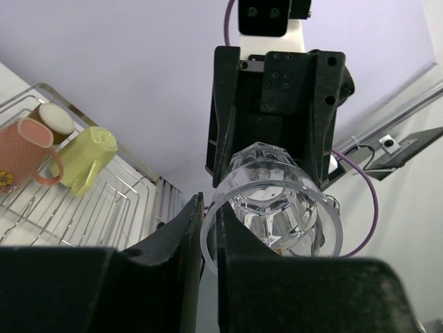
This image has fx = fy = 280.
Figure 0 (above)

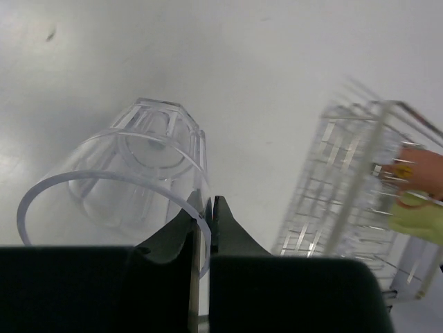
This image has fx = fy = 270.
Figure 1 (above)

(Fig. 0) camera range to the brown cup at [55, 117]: 484 mm.
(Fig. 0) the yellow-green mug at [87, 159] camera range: 501 mm.
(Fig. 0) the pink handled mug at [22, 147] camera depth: 382 mm.
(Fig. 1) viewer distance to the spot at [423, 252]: 735 mm.
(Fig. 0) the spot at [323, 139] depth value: 181 mm.
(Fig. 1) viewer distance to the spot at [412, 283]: 749 mm.
